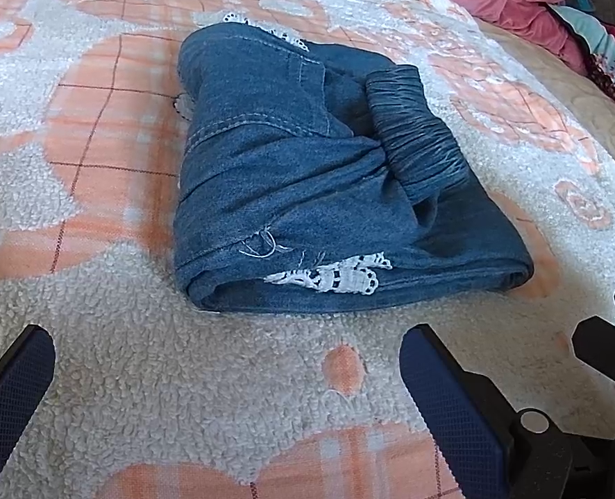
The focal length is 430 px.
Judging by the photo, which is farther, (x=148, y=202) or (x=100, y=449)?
(x=148, y=202)

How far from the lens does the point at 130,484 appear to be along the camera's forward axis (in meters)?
0.114

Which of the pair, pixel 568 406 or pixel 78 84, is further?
pixel 78 84

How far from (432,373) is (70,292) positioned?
0.416 feet

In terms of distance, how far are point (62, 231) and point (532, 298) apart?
0.833ft

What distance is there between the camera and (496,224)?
225 mm

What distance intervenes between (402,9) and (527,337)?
0.553 meters

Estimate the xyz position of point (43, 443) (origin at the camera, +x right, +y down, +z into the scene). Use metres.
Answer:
(-0.081, 0.066, 0.108)

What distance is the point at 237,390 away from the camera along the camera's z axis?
0.146 m

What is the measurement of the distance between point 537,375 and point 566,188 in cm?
23.9

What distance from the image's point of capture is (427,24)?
560 mm

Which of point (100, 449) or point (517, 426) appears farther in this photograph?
point (100, 449)

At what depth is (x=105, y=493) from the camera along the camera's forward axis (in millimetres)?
109

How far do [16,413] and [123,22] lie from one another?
31.6 centimetres

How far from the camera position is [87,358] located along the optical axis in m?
0.131

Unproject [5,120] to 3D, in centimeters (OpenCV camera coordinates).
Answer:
(-16.4, -7.0, 18.4)

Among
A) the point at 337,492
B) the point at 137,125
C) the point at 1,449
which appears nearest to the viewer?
the point at 1,449

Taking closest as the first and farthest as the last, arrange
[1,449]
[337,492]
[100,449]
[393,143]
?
[1,449] < [100,449] < [337,492] < [393,143]

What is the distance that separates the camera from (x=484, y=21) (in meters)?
0.854

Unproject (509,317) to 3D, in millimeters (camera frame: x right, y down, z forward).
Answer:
(112, 38, 216)

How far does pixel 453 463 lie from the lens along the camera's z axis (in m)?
0.084

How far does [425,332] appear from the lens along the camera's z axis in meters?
0.111

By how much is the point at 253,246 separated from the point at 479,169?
242mm
